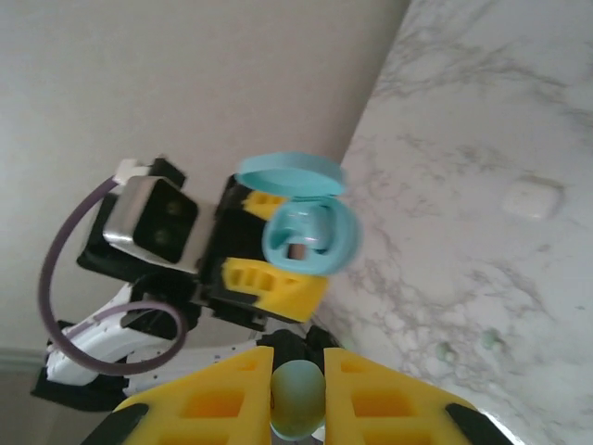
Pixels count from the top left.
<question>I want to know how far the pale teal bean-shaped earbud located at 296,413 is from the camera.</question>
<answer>0.08 meters</answer>
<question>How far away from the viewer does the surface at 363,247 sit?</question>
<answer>0.66 meters</answer>
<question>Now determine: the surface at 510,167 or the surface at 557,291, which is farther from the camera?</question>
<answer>the surface at 510,167</answer>
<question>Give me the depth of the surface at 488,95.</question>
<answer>0.52 meters</answer>
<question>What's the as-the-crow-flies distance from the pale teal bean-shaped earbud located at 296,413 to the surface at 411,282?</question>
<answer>0.50 meters</answer>
